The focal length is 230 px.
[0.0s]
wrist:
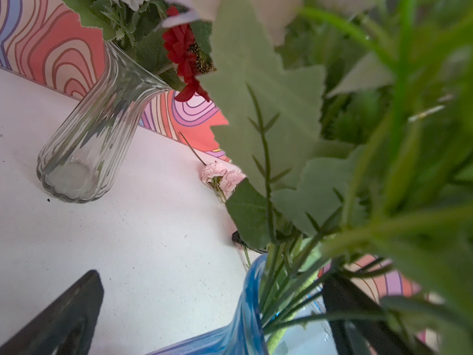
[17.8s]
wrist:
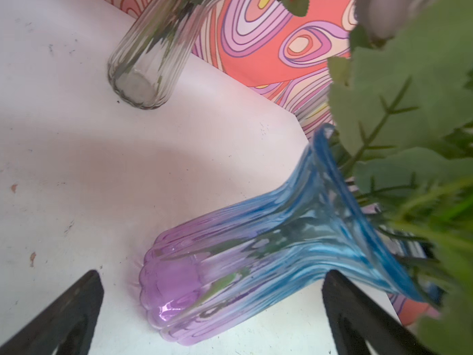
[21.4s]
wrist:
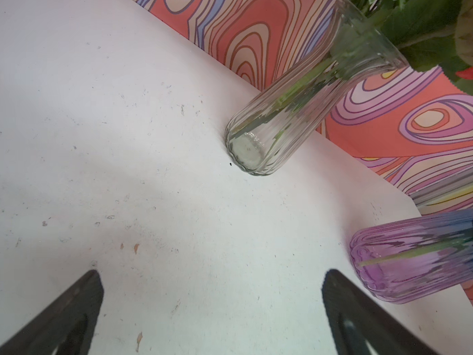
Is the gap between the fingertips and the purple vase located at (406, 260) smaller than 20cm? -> No.
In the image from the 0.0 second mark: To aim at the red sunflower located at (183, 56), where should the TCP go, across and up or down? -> Left: 2.2cm, up: 7.1cm.
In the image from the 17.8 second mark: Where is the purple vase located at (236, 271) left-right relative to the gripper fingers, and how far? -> Right: 1.9cm.
